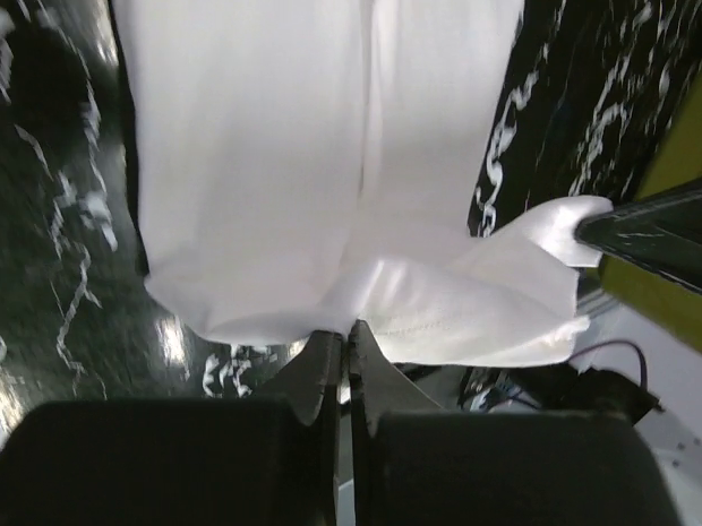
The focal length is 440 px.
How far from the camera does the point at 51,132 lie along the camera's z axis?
0.537ft

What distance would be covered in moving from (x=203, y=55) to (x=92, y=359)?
0.16m

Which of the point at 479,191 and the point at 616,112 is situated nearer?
the point at 479,191

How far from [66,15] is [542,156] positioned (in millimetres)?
327

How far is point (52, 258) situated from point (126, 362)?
7.4cm

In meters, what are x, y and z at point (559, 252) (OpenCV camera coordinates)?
(0.111, -0.005, 0.234)

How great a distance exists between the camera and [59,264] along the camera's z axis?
0.19m

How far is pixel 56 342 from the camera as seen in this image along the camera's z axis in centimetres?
20.7

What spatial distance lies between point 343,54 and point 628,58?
0.28m

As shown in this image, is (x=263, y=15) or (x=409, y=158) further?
(x=409, y=158)

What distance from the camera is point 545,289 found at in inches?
8.35

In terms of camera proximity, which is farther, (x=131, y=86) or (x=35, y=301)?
(x=35, y=301)

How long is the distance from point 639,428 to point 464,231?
0.944 feet

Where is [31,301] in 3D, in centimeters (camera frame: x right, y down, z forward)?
(-14.0, 1.7, 19.1)

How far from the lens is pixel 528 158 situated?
347mm

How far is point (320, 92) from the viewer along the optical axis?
21.4 cm

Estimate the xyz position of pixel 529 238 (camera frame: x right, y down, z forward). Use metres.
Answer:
(0.089, -0.012, 0.220)

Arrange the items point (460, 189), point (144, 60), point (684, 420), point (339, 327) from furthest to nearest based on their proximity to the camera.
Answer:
point (684, 420) → point (460, 189) → point (144, 60) → point (339, 327)

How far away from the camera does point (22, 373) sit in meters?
0.20

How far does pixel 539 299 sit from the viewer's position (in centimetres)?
21.0

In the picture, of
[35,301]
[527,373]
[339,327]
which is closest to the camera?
[339,327]

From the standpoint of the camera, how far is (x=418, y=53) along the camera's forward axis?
9.31 inches

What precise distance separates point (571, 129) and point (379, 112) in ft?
0.67
